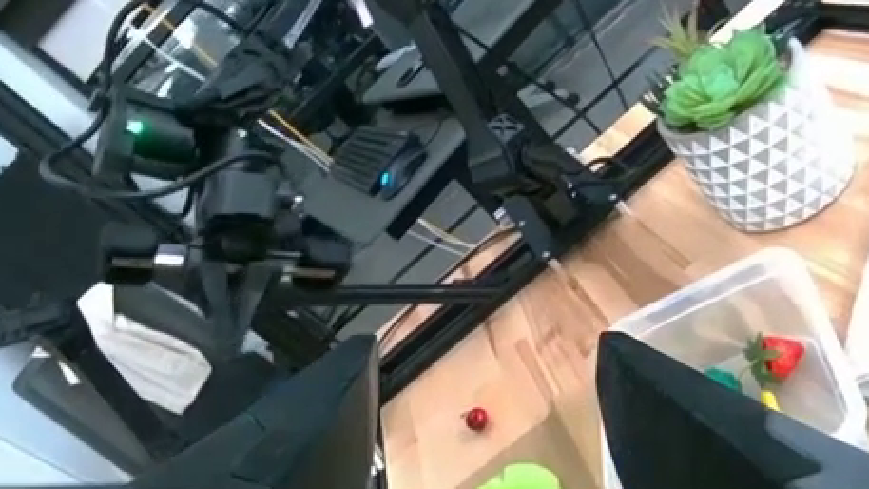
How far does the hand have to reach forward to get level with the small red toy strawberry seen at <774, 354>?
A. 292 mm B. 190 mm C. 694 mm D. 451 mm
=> A
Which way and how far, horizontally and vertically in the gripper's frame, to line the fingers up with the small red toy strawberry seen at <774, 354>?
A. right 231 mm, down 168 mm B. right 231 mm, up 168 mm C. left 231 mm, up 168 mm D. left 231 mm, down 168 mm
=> A
